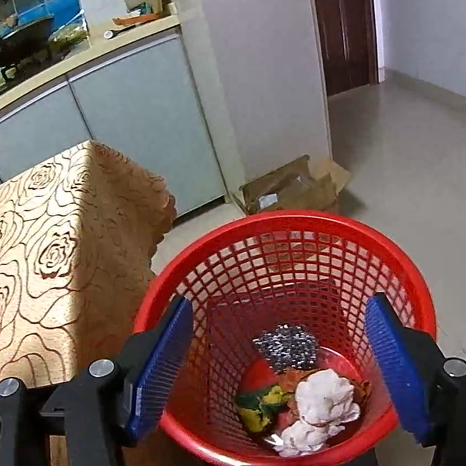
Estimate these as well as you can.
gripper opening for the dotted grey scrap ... 6.5 cm
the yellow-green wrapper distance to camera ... 30.6 cm
